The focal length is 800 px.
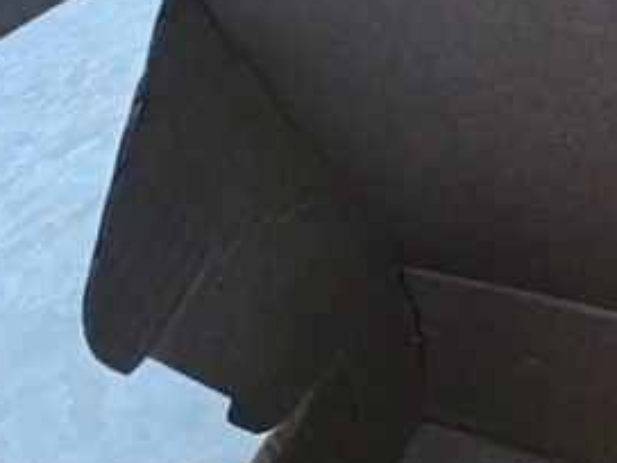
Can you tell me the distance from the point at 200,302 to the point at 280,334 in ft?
0.075

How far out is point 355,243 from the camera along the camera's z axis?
0.494 feet

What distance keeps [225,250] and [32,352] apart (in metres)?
0.168

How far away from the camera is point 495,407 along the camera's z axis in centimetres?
19.2

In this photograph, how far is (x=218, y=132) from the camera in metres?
0.117

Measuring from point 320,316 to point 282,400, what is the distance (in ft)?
0.058

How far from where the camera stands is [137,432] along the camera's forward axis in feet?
0.768

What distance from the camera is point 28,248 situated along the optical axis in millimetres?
310

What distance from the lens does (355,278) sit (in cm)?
15.5

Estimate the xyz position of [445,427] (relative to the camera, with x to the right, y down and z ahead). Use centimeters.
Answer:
(3.8, 5.3, 21.2)

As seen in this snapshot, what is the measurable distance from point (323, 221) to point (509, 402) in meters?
0.078

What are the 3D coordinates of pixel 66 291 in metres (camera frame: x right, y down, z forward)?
(-0.089, 0.023, 0.286)

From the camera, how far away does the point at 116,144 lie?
0.350 meters

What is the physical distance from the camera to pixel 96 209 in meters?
0.318

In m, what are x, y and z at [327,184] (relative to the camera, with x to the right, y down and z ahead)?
(0.003, -0.008, 0.139)

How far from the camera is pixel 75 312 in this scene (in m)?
0.278
